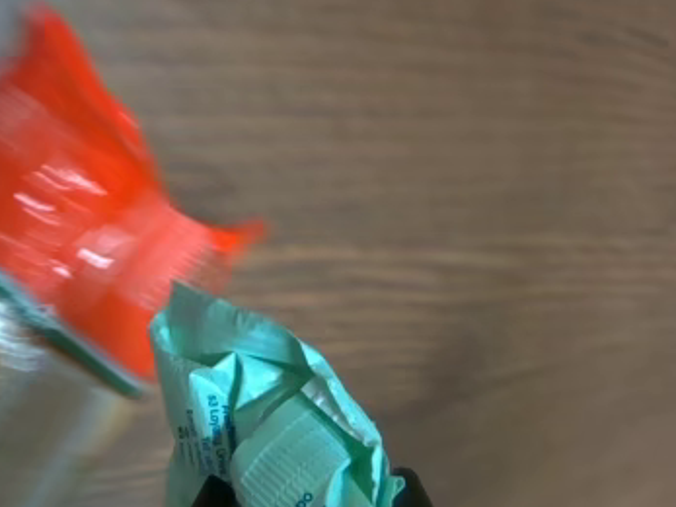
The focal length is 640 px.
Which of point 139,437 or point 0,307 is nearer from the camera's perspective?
point 0,307

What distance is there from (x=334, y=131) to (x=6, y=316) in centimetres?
14.6

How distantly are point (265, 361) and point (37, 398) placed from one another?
0.290 feet

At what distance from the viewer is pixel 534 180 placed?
0.338m

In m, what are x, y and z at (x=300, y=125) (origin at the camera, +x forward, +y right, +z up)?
(0.239, -0.014, 0.047)

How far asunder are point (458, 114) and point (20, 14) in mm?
188

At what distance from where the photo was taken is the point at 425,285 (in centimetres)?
29.0

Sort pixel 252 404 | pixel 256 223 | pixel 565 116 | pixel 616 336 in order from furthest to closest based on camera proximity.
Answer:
pixel 616 336, pixel 565 116, pixel 256 223, pixel 252 404

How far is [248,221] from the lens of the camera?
0.745 ft

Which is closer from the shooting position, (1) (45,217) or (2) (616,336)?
(1) (45,217)

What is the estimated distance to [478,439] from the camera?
324 millimetres

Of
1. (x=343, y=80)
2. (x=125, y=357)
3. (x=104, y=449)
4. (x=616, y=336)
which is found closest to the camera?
(x=125, y=357)

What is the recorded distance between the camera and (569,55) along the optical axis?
13.80 inches

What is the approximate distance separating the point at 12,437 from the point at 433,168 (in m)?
0.204

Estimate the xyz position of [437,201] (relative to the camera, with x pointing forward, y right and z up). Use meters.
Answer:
(0.292, 0.044, 0.023)

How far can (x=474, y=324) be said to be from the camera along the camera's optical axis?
315 mm

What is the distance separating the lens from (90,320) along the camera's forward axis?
0.499 ft

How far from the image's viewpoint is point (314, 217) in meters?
0.246

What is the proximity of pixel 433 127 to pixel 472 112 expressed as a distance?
1.09 inches

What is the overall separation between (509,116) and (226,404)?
0.271m

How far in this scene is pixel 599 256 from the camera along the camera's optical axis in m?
0.387

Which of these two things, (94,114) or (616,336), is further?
(616,336)

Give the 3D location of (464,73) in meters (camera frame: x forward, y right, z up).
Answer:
(0.297, 0.057, 0.082)
